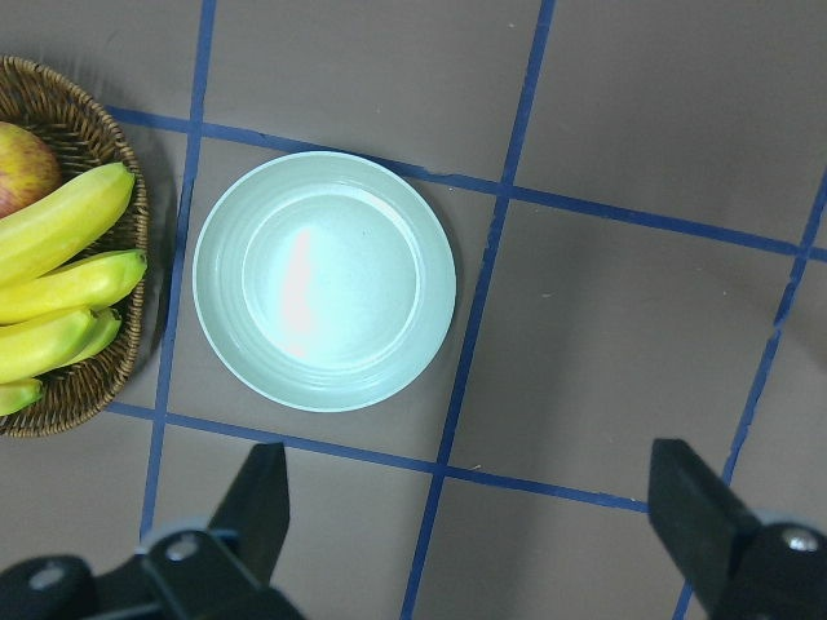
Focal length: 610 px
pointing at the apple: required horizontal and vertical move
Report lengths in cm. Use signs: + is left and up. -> (27.9, 7.8)
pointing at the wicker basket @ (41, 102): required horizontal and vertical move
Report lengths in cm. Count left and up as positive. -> (29.4, 12.7)
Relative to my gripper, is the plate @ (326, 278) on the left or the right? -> left
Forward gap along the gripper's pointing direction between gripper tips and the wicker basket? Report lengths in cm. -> 30.1
